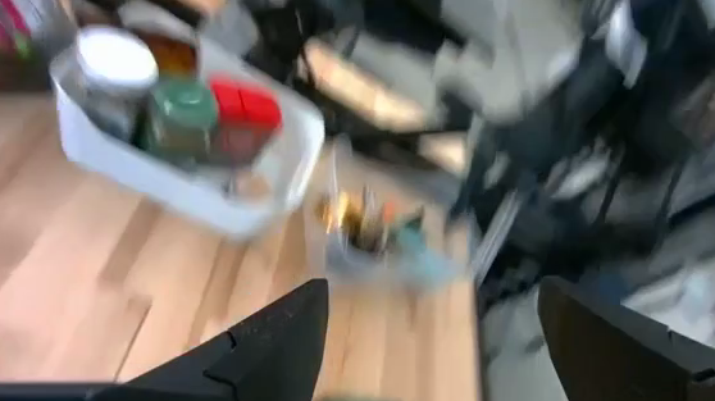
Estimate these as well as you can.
Does the right side of the frame lie nearer to the white bin near x=187, y=192 than the left side does? Answer: no
If the image is split into two equal columns numbered 0 and 1 from the right, which holds the white bin near x=187, y=192, column 0 or column 1? Answer: column 1
